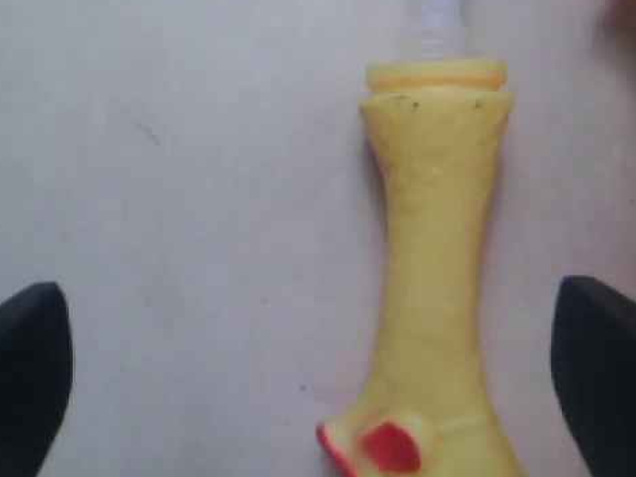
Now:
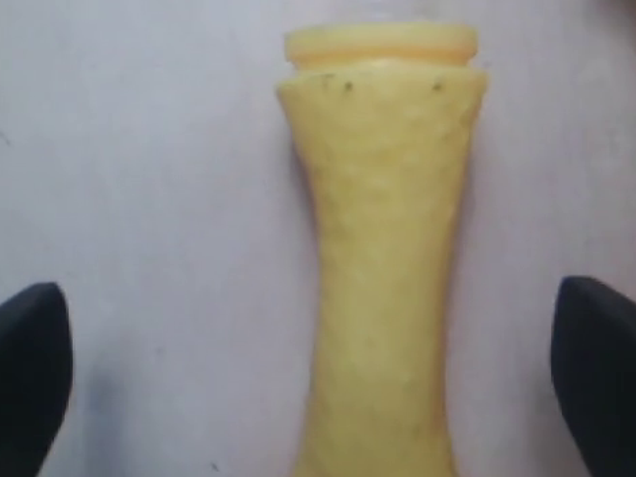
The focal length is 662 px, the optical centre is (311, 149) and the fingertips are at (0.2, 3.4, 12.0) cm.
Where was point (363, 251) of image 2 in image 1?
[422, 222]
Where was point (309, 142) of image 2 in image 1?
[384, 144]
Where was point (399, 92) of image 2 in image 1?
[450, 109]
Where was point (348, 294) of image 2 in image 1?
[410, 252]
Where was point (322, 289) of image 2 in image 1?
[391, 250]
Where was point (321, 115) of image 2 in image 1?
[394, 125]
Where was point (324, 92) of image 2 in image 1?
[397, 108]
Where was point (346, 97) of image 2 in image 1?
[413, 112]
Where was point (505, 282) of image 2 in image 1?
[525, 252]
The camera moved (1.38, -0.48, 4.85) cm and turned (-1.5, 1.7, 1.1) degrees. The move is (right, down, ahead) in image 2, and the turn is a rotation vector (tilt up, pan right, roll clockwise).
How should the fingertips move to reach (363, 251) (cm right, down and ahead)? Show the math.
Same point in image 1: (422, 222)
Lens distortion: small
With the camera's turn undone = (422, 222) rotated by (1.5, -1.7, -1.1) degrees = (403, 202)
Disparity in y = 202 − 251 = -49 px
Pixels from centre = 202 − 149 = 53 px
Depth = (focal length × move down − pixels from centre × move ahead) / disparity = (662 × (-0.48) − 53 × 4.85) / (-49) = (-317.76 − 257.05) / (-49) = -574.81 / (-49) = 11.7 cm
Right of the camera = (x − centre x) × depth / focal length = (363 − 311) × 11.7 / 662 = 0.9 cm
Down from the camera = (y − centre y) × depth / focal length = (251 − 149) × 11.7 / 662 = 1.8 cm
Offset = (right, down, depth) − fingertips = (0.9, 1.8, 11.7) − (0.2, 3.4, 12.0) = (0.7, -1.6, -0.3) cm
Between the fingers? maybe
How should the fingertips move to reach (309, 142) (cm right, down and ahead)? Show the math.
Same point in image 1: (384, 144)
Lens distortion: small
With the camera's turn undone = (384, 144) rotated by (1.5, -1.7, -1.1) degrees = (364, 125)
Disparity in x = 364 − 309 = 55 px
Pixels from centre = 364 − 311 = 53 px
Depth = (focal length × move right − pixels from centre × move ahead) / disparity = (662 × 1.38 − 53 × 4.85) / 55 = (913.56 − 257.05) / 55 = 656.51 / 55 = 11.9 cm
Right of the camera = (x − centre x) × depth / focal length = (309 − 311) × 11.9 / 662 = 0.0 cm
Down from the camera = (y − centre y) × depth / focal length = (142 − 149) × 11.9 / 662 = -0.1 cm
Offset = (right, down, depth) − fingertips = (0.0, -0.1, 11.9) − (0.2, 3.4, 12.0) = (-0.2, -3.5, -0.1) cm
Between the fingers? no
